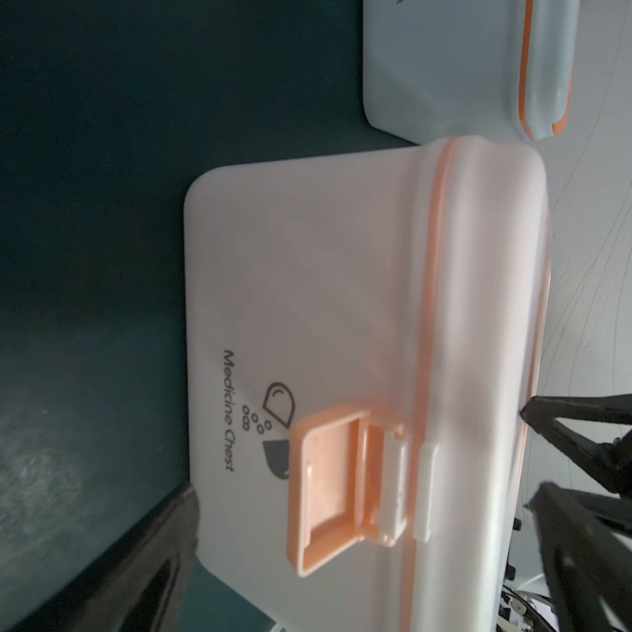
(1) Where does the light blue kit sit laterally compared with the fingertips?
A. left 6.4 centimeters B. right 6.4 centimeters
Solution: B. right 6.4 centimeters
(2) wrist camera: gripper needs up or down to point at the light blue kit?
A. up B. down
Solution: A. up
